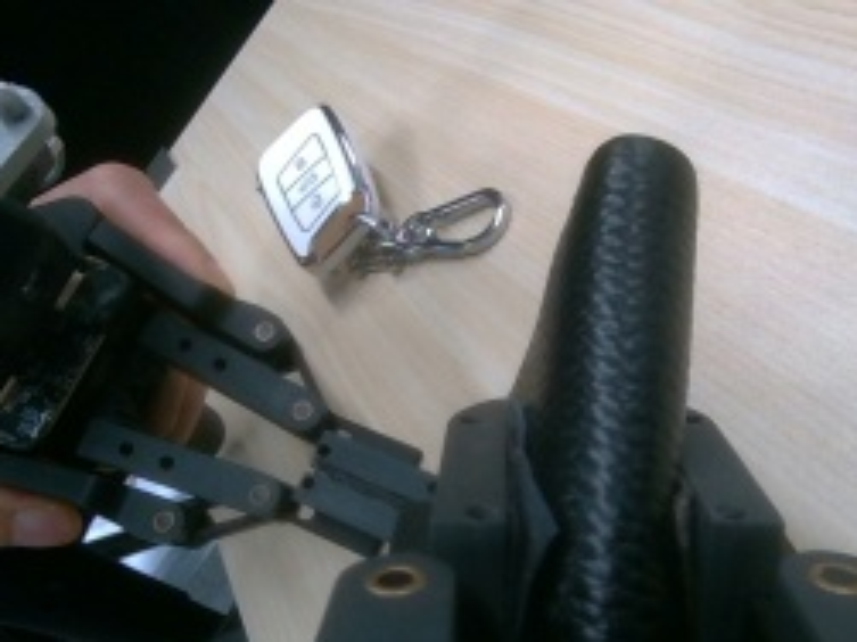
Operator: How wide is the fob at (315, 186) where the fingers would close on it in centimeters?
Robot: Around 3.8 cm.
Operator: please estimate depth for the fob at (315, 186)
Report lengths in centimeters.
Robot: Around 26.1 cm.
Operator: Could you estimate how far the metal clip at (397, 247) is from the camera in centimeters?
Robot: Around 25.5 cm.
Operator: What is the true 3D distance from the metal clip at (397, 247) to the fob at (315, 186) in centimeters?
Robot: Around 3.8 cm.
